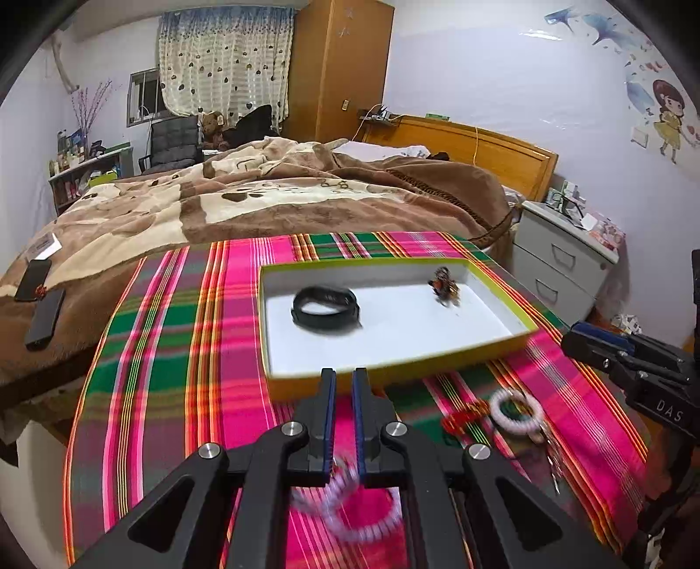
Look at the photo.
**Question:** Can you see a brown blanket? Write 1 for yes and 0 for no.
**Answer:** 1

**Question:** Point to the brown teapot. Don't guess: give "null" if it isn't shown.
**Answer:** null

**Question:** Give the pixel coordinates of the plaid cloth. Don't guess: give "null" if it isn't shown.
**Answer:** <175, 350>

